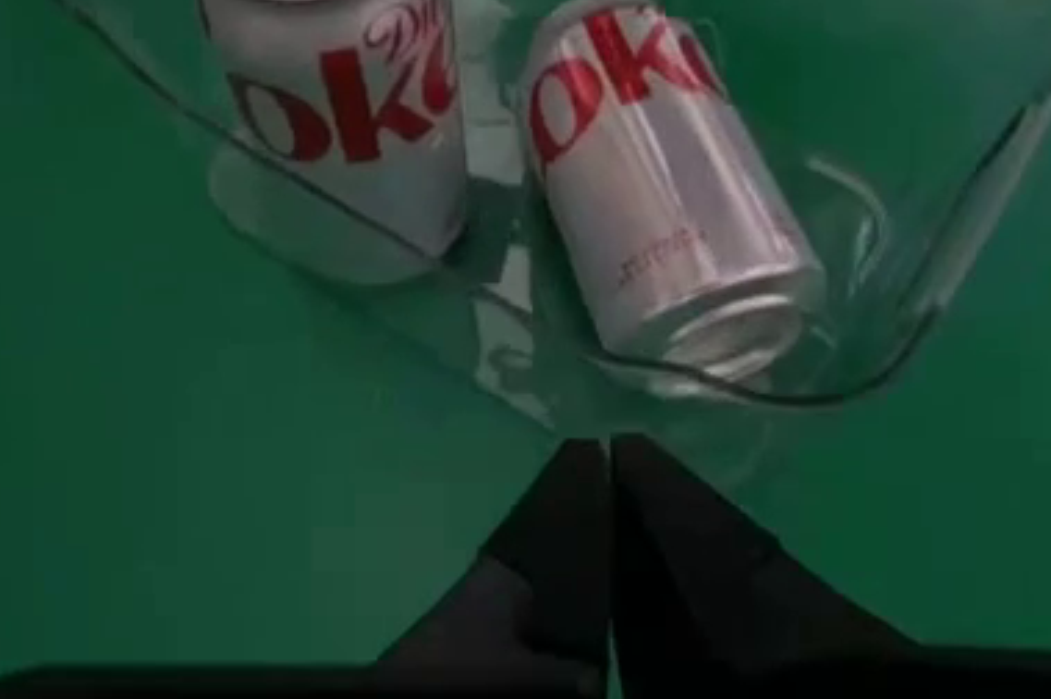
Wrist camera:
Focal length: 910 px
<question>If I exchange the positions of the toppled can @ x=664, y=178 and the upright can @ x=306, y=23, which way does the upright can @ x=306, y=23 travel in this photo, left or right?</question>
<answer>Right</answer>
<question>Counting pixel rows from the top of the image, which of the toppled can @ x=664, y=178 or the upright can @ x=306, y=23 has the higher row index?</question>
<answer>The toppled can</answer>
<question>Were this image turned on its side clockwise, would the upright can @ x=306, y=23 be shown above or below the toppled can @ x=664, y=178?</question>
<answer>Above</answer>
